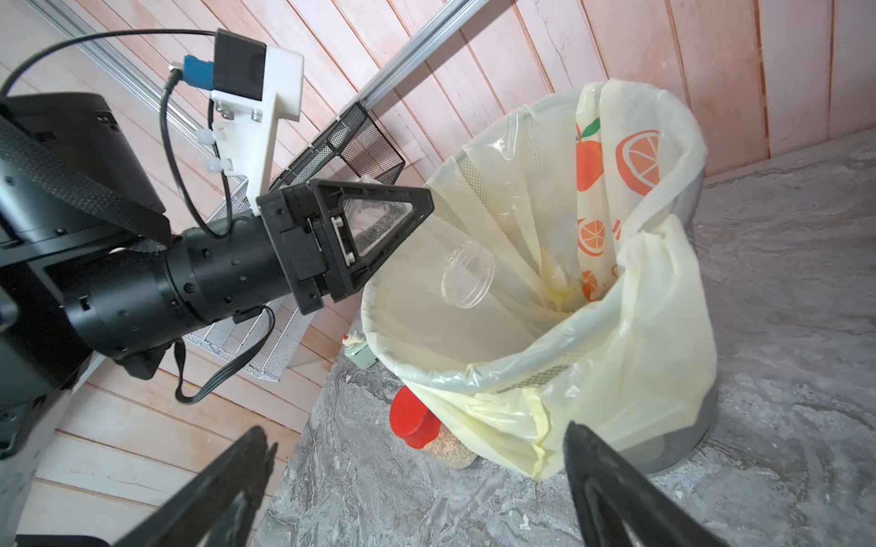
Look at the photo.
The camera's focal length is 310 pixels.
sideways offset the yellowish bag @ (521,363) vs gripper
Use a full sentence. Seen from the wrist camera, the yellowish bag @ (521,363) is offset from the fingertips by 1.9 inches right.
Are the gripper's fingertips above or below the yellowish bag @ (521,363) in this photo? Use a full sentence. In the photo, the gripper's fingertips are below the yellowish bag @ (521,363).
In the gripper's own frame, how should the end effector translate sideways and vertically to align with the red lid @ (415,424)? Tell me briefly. You'd move 0.3 inches left and 9.1 inches down.
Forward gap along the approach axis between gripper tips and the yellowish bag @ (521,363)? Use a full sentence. Measured along the approach axis, the fingertips are short of the yellowish bag @ (521,363) by 2.1 inches.
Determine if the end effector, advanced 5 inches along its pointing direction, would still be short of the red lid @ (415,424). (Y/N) Y
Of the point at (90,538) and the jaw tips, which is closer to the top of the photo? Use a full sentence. The jaw tips are nearer the top of the photo than the point at (90,538).
